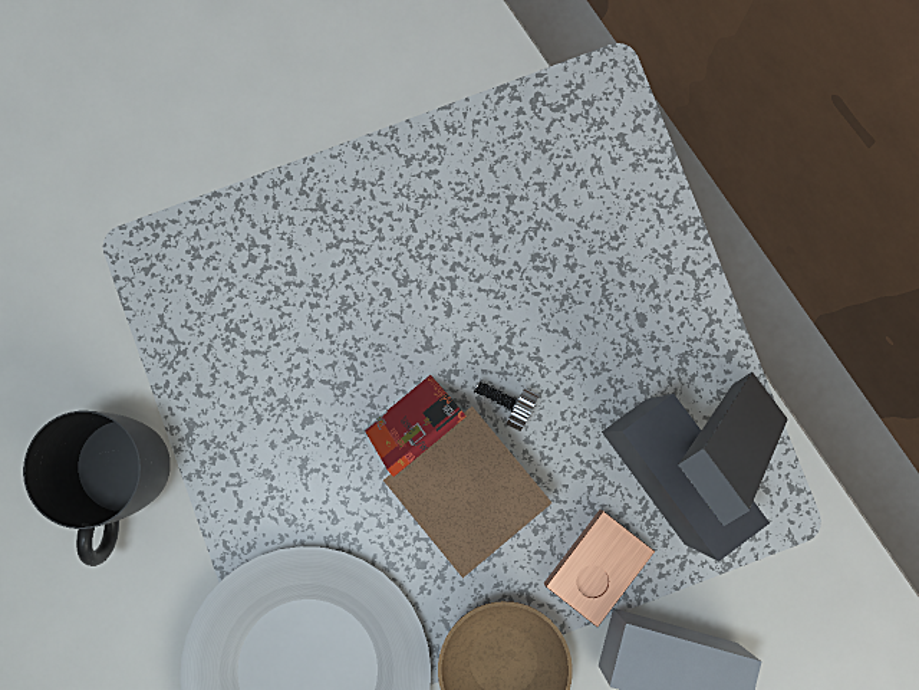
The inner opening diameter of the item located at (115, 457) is 7.2 centimeters.
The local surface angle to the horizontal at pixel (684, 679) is 0 deg.
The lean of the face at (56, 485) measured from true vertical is 3 deg.
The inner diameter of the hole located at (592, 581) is 2.2 centimeters.
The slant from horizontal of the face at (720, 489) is 27 deg.
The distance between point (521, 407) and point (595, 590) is 13.6 centimeters.
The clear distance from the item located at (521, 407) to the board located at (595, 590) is 7.9 centimeters.
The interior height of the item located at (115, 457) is 8.3 centimeters.
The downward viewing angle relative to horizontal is 85 deg.
